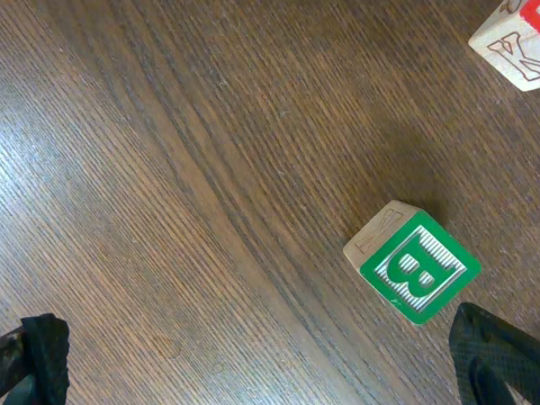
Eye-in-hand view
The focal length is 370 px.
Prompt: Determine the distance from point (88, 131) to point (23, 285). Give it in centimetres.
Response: Approx. 9.4 centimetres.

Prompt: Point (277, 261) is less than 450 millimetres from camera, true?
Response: Yep.

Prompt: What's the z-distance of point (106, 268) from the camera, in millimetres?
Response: Approx. 192 millimetres.

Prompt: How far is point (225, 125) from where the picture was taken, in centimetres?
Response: Approx. 18.2 centimetres.

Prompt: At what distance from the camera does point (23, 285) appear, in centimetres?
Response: Approx. 19.4 centimetres.

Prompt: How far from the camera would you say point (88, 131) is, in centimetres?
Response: Approx. 18.3 centimetres.

